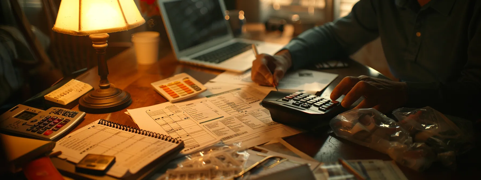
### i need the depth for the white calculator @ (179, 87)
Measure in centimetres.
Approx. 84.1 centimetres

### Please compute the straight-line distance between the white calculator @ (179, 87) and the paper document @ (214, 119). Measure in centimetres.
Approx. 14.9 centimetres

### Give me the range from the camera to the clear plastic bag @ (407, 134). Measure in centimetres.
Approx. 63.0 centimetres

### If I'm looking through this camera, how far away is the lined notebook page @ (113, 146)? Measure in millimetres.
Approx. 609 millimetres

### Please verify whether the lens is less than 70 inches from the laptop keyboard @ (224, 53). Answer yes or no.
Yes

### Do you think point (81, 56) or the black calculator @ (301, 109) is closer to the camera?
The black calculator @ (301, 109)

